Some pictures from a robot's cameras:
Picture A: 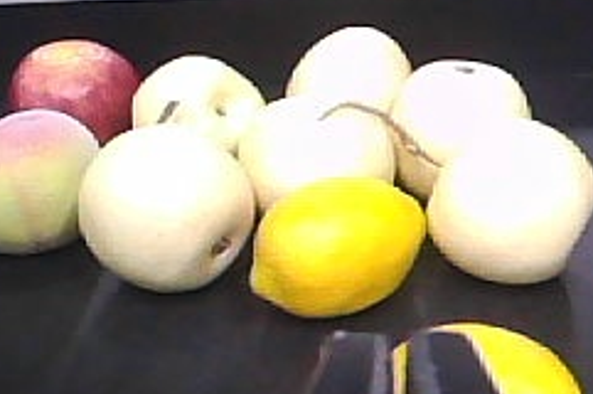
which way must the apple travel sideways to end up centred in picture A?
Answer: Right
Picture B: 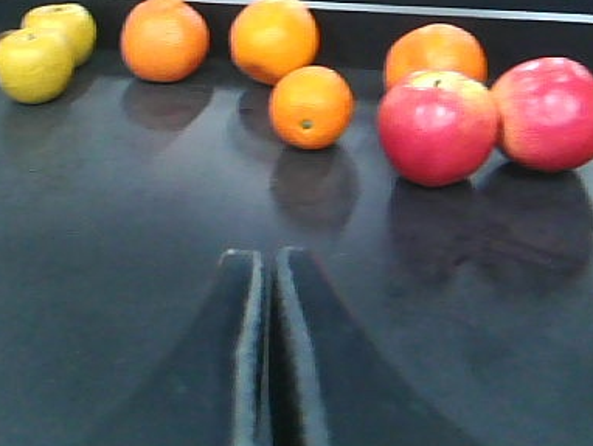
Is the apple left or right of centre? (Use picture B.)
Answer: Right
